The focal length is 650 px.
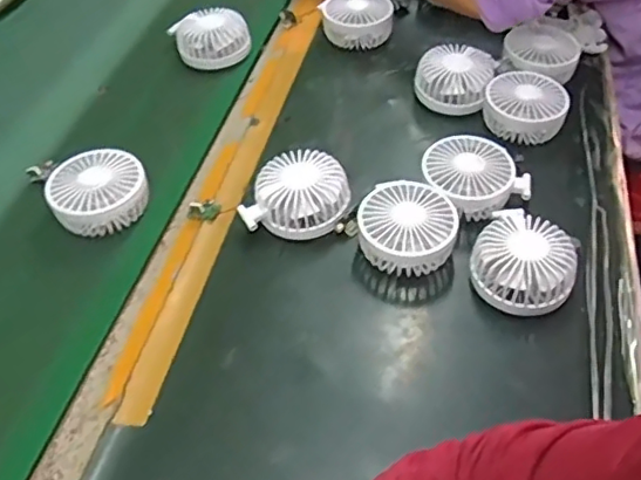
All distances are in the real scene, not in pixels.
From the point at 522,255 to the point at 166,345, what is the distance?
0.994ft

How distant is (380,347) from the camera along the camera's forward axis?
543 millimetres

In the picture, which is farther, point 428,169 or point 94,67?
point 94,67

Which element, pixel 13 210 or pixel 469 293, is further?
pixel 13 210

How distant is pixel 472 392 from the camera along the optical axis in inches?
20.28

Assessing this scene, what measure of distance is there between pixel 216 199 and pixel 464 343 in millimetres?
276

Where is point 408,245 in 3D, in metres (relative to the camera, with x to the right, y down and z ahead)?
(0.077, 0.004, 0.557)

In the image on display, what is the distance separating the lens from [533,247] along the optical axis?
0.540m

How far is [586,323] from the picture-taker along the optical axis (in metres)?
0.539

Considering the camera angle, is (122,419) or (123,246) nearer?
(122,419)

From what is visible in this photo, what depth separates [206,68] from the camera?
0.818 m

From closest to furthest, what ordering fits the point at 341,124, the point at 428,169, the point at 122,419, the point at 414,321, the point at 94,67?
the point at 122,419 → the point at 414,321 → the point at 428,169 → the point at 341,124 → the point at 94,67

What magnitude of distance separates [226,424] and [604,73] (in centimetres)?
61.7

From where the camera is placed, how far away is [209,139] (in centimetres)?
73.1

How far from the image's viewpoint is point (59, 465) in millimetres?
486

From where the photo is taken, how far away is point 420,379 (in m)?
0.523

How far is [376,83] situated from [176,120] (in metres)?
0.238

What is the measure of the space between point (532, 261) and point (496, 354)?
3.24 inches

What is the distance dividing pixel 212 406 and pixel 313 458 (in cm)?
8.7

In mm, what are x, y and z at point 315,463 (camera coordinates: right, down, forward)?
(-2, 164, 491)

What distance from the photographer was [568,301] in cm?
54.8

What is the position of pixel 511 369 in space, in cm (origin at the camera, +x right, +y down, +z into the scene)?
(15.6, 10.5, 52.3)

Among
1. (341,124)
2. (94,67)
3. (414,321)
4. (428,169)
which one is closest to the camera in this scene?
(414,321)
